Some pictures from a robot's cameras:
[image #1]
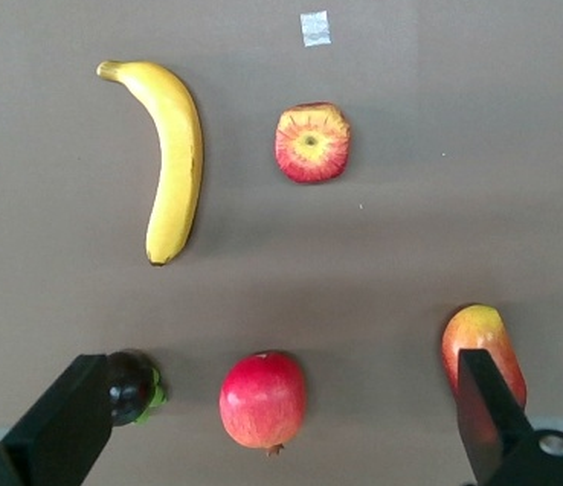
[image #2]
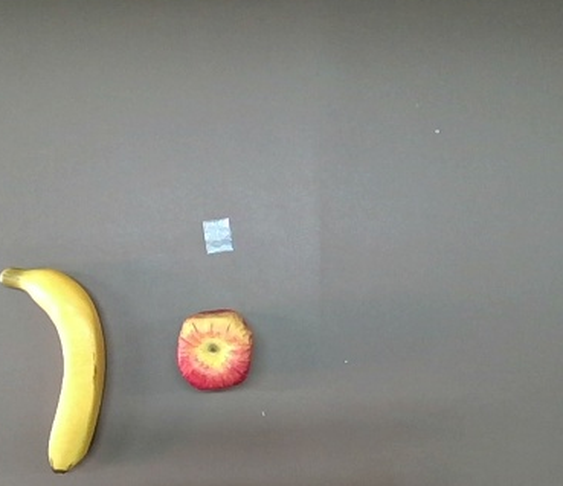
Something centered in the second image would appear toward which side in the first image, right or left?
Right
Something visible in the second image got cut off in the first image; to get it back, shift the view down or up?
Up
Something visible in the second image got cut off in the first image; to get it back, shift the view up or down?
Up
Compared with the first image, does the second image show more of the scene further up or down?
Up
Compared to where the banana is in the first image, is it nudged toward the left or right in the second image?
Left
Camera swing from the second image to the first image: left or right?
Left
